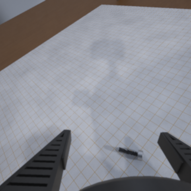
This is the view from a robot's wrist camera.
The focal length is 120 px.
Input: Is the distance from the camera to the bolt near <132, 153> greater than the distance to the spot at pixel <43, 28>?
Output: no
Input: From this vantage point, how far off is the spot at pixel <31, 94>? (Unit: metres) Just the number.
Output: 0.26
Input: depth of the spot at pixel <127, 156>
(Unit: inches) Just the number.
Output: 6
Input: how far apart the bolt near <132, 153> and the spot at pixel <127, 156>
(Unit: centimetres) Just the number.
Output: 1
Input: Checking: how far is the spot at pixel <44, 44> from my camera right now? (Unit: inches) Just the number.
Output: 15
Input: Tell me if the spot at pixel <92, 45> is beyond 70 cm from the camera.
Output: no
